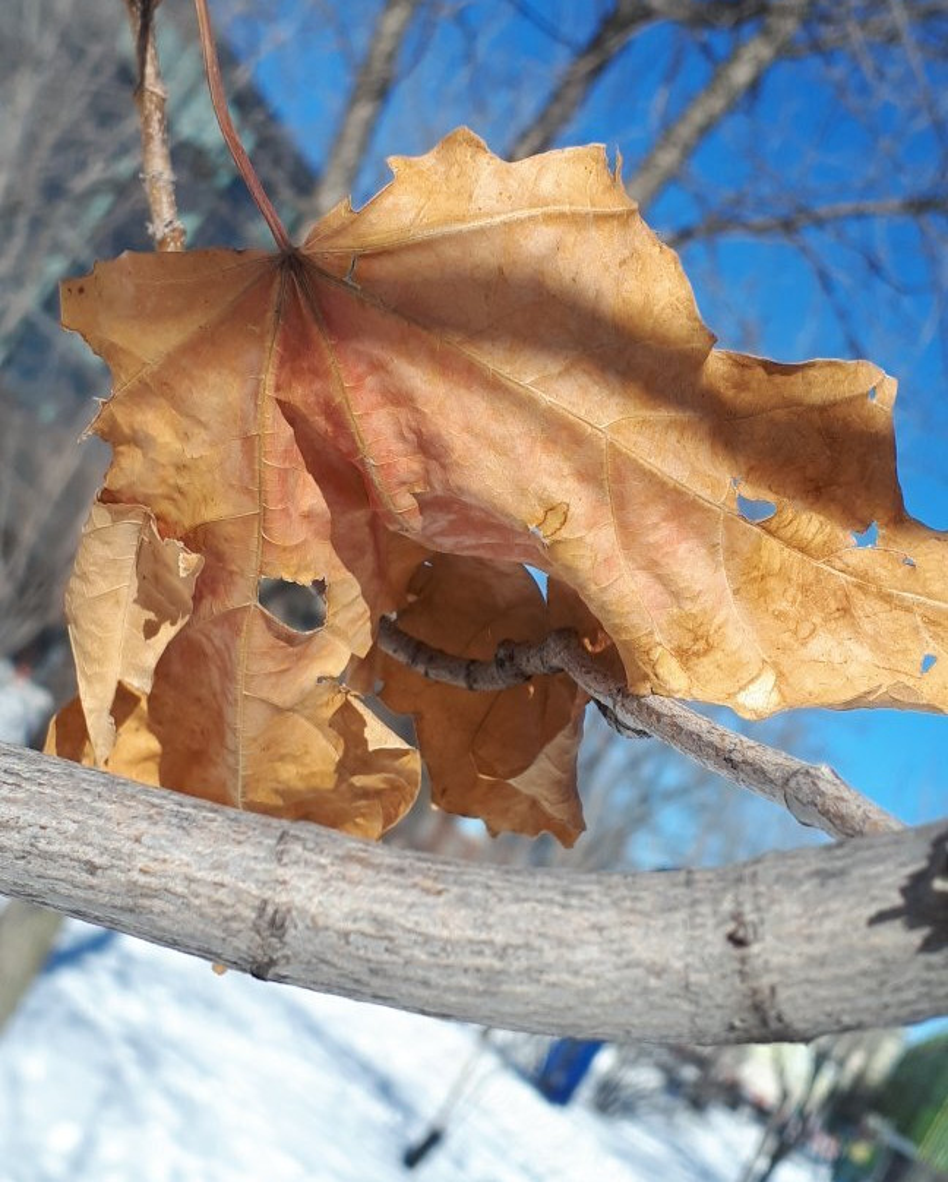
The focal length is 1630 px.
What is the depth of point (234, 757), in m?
0.291
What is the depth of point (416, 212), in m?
0.272
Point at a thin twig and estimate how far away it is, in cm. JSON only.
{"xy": [664, 726], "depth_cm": 26.2}
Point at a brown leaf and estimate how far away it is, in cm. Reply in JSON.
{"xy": [489, 727], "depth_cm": 32.2}
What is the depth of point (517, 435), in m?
0.274
